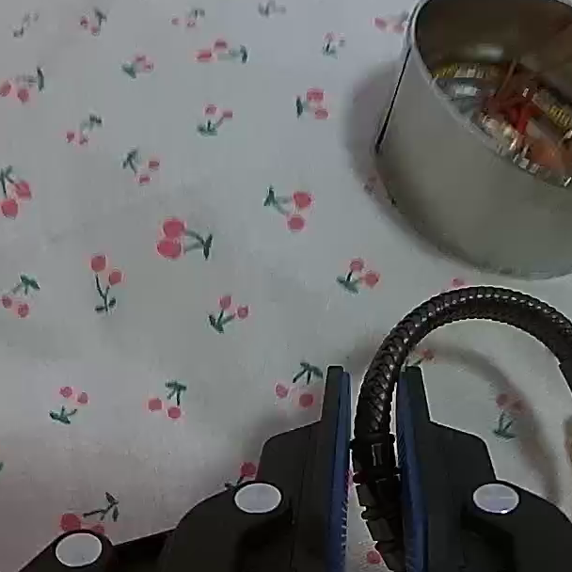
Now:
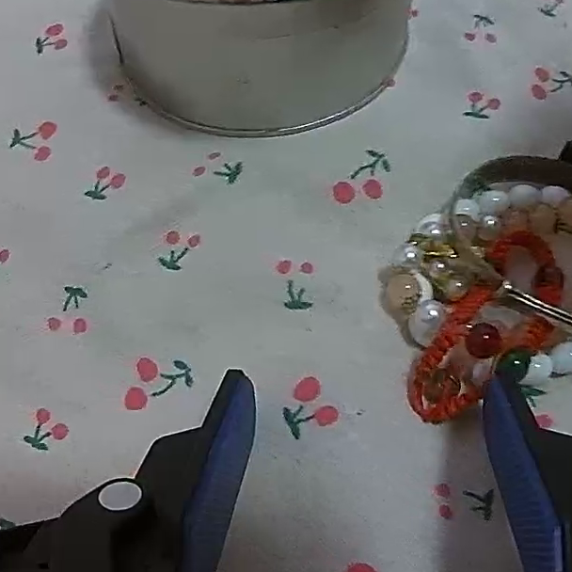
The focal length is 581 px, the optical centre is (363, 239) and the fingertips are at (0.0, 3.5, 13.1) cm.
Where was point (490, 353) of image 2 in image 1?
out of view
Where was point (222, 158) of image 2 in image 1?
[464, 285]
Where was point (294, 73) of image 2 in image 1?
[544, 233]
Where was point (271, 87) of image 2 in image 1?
[521, 238]
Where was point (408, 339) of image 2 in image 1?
out of view
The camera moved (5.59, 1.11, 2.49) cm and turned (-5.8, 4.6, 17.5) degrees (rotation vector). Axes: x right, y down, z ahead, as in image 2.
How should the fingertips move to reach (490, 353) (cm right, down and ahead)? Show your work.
Match in image 1: out of view, so can't triangulate
Estimated depth ≈ 12.8 cm
Right of the camera = (x - centre x) * depth / focal length = (490 - 363) * 12.8 / 581 = 2.8 cm
Down from the camera = (y - centre y) * depth / focal length = (353 - 239) * 12.8 / 581 = 2.5 cm
Offset = (right, down, depth) - fingertips = (2.8, 2.5, 12.8) - (0.0, 3.5, 13.1) = (2.8, -1.0, -0.3) cm
Would the fingertips close on that exact spot? maybe
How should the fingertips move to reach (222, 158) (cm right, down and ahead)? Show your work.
Match in image 1: (464, 285)
Lens distortion: small
Corrected for the turn = (464, 285) rotated by (5.8, -4.6, -17.5) degrees = (417, 202)
Shift in x = 417 - 222 = 195 px
Pixels from centre = 417 - 363 = 54 px
Depth = (focal length * move right - pixels from centre * move ahead) / shift = (581 * 5.59 - 54 * 2.49) / 195 = (3247.79 - 134.46) / 195 = 3113.33 / 195 = 16.0 cm
Right of the camera = (x - centre x) * depth / focal length = (222 - 363) * 16.0 / 581 = -3.9 cm
Down from the camera = (y - centre y) * depth / focal length = (158 - 239) * 16.0 / 581 = -2.2 cm
Offset = (right, down, depth) - fingertips = (-3.9, -2.2, 16.0) - (0.0, 3.5, 13.1) = (-3.9, -5.7, 2.9) cm
Would the fingertips close on that exact spot? no
